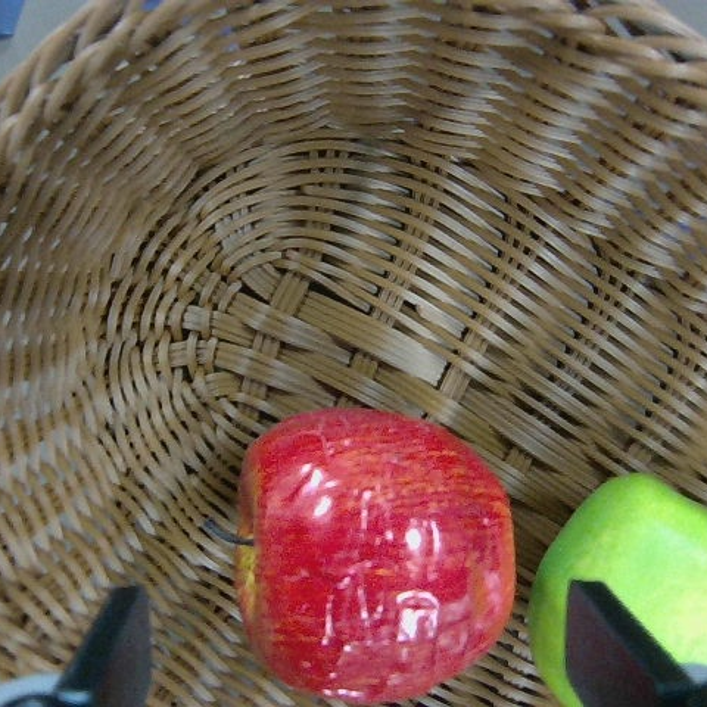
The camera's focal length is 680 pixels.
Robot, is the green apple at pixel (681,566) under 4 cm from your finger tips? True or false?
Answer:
false
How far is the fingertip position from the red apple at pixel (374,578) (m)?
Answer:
0.008 m
